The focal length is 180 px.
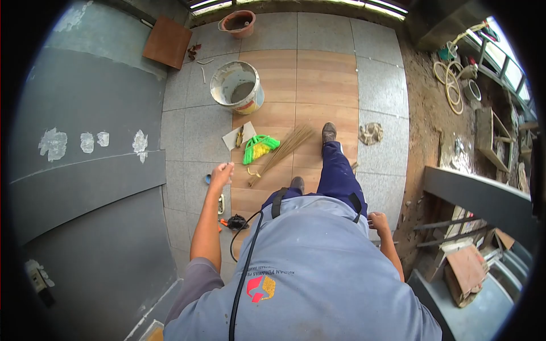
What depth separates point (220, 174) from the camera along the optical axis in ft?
1.85

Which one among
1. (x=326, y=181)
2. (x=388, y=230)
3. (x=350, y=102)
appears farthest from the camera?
(x=350, y=102)

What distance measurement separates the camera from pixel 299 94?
1214mm

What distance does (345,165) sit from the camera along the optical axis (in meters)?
0.72

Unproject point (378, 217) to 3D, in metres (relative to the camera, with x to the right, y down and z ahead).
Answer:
(0.402, 0.159, 0.599)

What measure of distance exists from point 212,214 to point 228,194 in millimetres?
952

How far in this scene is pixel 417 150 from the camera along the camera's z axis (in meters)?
1.12

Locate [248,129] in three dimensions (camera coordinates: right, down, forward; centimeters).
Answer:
(-22.2, -37.1, 130.1)

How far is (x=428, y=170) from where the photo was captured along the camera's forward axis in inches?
45.03

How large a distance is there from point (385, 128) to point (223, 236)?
65.50 inches

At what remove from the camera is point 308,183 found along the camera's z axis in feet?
4.21

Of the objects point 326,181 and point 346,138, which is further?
point 346,138

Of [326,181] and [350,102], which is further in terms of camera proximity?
[350,102]

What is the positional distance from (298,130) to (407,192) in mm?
1067

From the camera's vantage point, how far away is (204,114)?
4.379 feet

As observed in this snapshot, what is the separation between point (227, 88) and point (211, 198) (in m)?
0.99

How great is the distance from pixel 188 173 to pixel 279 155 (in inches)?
33.08

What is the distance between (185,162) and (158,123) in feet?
1.68

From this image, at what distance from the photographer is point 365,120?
1.16m

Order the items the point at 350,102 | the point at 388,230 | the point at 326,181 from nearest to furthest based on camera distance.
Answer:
1. the point at 388,230
2. the point at 326,181
3. the point at 350,102

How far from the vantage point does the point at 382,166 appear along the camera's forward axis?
1198mm

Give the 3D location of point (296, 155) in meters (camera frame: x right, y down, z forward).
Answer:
(0.140, -0.161, 1.292)

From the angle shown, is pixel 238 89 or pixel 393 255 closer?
pixel 393 255
